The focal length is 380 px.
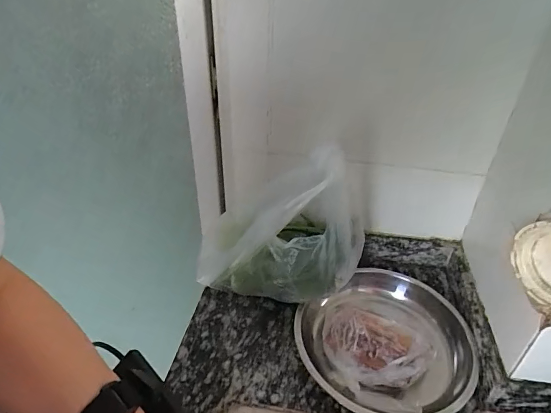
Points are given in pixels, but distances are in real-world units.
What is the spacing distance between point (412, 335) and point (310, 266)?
15.6cm

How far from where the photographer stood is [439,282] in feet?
2.11

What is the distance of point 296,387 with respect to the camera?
0.48m

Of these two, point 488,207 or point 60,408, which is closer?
point 60,408

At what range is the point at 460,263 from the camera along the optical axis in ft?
1.99

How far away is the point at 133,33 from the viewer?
23.48 inches

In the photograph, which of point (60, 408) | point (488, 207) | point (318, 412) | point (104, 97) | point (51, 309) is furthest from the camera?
point (104, 97)

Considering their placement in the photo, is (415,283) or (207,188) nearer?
(415,283)

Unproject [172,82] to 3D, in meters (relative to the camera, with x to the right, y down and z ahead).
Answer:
(-0.167, -0.201, 0.617)

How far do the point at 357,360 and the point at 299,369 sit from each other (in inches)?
3.05

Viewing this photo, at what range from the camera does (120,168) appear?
74.8 centimetres

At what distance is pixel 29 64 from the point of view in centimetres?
68.2

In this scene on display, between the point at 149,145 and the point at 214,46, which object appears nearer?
the point at 214,46

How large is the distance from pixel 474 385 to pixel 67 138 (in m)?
0.79

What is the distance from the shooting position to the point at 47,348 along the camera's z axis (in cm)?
27.0

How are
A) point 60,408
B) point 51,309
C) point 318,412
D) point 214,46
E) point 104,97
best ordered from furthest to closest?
point 104,97 → point 214,46 → point 318,412 → point 51,309 → point 60,408

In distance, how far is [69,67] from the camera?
66.5cm

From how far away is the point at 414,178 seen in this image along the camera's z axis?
0.62 meters

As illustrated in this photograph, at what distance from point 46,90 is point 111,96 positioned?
0.439 ft

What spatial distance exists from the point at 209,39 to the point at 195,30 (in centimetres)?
2.5

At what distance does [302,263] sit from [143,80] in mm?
404

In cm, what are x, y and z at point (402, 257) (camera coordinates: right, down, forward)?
(22.4, 9.1, 67.4)

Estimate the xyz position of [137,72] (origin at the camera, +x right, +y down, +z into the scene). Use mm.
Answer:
(-228, -223, 630)
